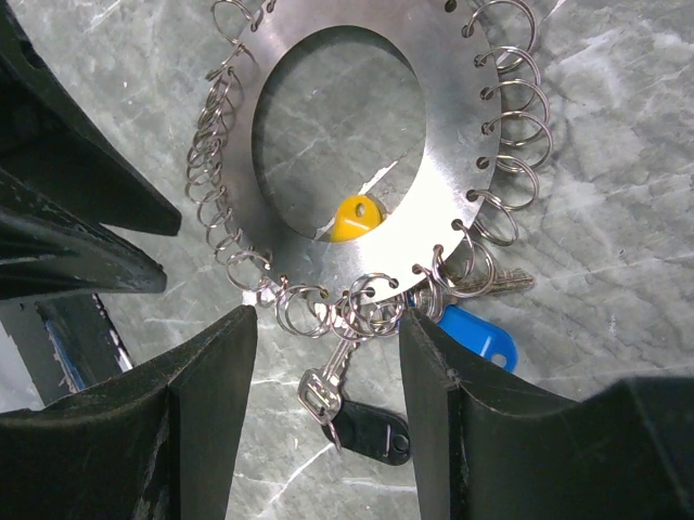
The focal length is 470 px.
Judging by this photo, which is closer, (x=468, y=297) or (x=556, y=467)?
(x=556, y=467)

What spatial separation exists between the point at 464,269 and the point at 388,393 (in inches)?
2.58

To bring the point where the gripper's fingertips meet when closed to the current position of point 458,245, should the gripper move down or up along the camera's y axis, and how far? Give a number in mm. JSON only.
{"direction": "up", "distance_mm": 24}

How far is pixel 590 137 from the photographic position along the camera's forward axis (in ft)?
0.50

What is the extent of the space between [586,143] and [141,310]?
10.05 inches

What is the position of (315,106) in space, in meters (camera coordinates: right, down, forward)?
(-0.014, -0.067, 0.204)

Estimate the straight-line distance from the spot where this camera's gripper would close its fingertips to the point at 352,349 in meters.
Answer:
0.07

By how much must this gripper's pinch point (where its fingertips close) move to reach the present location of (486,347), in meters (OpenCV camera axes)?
(0.058, 0.014, 0.024)

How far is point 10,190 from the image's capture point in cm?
13.2

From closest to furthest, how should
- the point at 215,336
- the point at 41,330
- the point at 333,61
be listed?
the point at 215,336 < the point at 333,61 < the point at 41,330

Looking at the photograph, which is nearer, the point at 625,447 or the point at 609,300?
the point at 625,447

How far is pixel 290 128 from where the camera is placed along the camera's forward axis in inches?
8.36

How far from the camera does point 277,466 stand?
0.24 meters

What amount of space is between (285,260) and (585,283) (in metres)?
0.12

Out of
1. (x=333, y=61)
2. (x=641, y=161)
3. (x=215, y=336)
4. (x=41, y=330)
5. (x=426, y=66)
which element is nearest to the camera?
(x=215, y=336)

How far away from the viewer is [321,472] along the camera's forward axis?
229mm

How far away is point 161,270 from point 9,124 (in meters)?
0.07

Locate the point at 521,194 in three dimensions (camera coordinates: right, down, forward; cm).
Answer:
(6.1, -2.3, 16.5)

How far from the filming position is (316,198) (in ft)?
0.69

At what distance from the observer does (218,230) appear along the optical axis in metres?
0.24

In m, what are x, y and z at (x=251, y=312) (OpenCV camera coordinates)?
(-0.029, 0.016, 0.140)

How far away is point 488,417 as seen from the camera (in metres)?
0.06

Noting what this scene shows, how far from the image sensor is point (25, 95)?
148 mm

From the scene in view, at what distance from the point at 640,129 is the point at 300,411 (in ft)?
0.60

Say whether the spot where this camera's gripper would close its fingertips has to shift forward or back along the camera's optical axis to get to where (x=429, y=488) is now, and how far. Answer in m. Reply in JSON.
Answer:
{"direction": "back", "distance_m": 0.052}

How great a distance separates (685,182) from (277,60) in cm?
16.4

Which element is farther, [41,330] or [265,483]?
[41,330]
